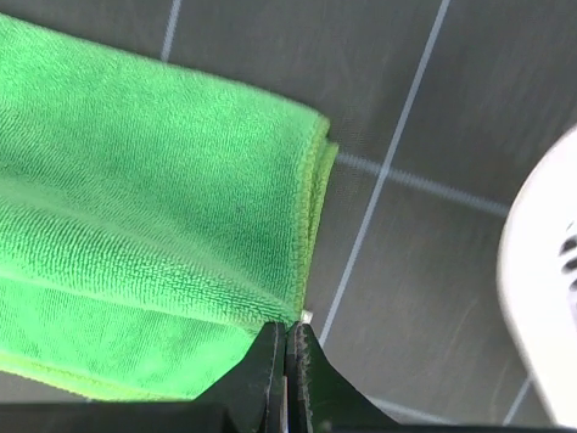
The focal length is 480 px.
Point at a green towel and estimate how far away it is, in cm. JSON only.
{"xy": [116, 296], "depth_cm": 15.6}
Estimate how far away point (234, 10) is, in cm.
19.5
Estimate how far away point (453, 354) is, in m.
0.233
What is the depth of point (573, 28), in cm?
19.1
